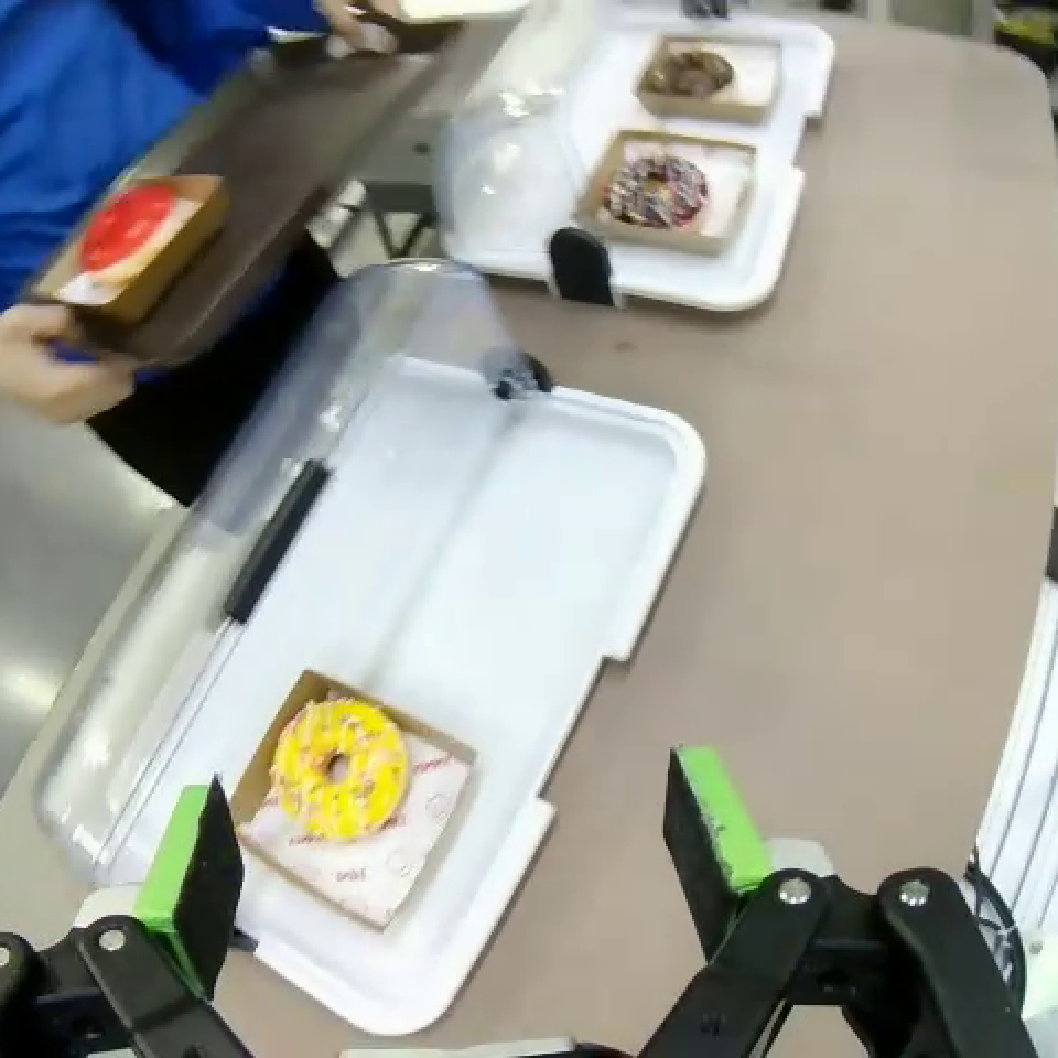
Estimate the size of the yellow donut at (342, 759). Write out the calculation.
True size ≈ 9.3 cm
Edges: (339, 699), (339, 840)
Size in pixels = 840 - 699 = 141 px
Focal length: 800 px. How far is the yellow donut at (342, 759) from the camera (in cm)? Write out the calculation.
Depth = focal length * true size / size in pixels = 800 * 9.3 / 141 = 52.8 cm
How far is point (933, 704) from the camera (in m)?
0.413
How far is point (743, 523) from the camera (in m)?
0.511
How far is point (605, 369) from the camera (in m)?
0.606
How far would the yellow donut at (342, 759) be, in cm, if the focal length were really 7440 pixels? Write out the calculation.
Depth = focal length * true size / size in pixels = 7440 * 9.3 / 141 = 490.7 cm
